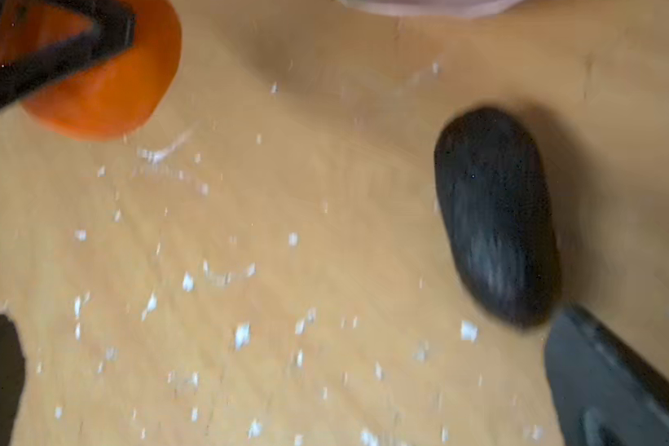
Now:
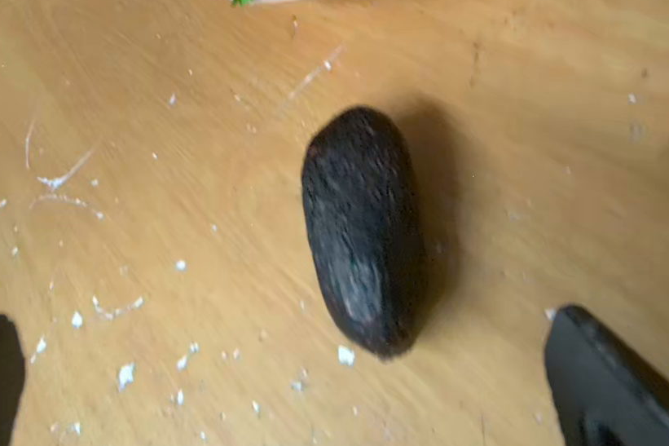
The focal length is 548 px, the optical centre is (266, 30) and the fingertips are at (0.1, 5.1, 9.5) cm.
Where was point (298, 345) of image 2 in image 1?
[419, 319]
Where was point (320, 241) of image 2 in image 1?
[460, 222]
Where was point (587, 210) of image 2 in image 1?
out of view
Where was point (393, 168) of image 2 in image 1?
[530, 161]
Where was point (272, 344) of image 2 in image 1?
[391, 317]
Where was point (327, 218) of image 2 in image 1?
[468, 200]
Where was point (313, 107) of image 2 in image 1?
[422, 105]
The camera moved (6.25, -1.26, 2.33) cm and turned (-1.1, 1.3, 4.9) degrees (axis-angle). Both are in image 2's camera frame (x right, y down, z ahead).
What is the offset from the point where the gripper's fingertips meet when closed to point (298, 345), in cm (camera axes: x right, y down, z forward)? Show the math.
Same point in image 1: (419, 319)
Lens distortion: small
Corrected for the turn = (419, 319) rotated by (1.1, -1.3, -4.9) degrees = (428, 291)
Parallax in x = 428 - 298 = 130 px
Pixels from centre = 428 - 266 = 162 px
Depth = (focal length × move right - pixels from centre × move ahead) / parallax = (548 × 6.25 - 162 × 2.33) / 130 = (3425 - 377.46) / 130 = 3047.54 / 130 = 23.4 cm
Right of the camera ≈ 1.4 cm
Down from the camera ≈ 12.6 cm
From the fingertips = (right, down, depth) - fingertips = (1.4, 12.6, 23.4) - (0.1, 5.1, 9.5) = (1.3, 7.5, 13.9) cm
Would closing now pinch that exact spot? no
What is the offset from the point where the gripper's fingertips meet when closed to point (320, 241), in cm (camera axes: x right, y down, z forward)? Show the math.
Same point in image 1: (460, 222)
Lens distortion: small
Corrected for the turn = (460, 222) rotated by (1.1, -1.3, -4.9) degrees = (460, 192)
Parallax in x = 460 - 320 = 140 px
Pixels from centre = 460 - 266 = 194 px
Depth = (focal length × move right - pixels from centre × move ahead) / parallax = (548 × 6.25 - 194 × 2.33) / 140 = (3425 - 452.02) / 140 = 2972.98 / 140 = 21.2 cm
Right of the camera ≈ 2.1 cm
Down from the camera ≈ 7.6 cm
From the fingertips = (right, down, depth) - fingertips = (2.1, 7.6, 21.2) - (0.1, 5.1, 9.5) = (2.0, 2.5, 11.7) cm
Would closing now pinch that exact spot? no
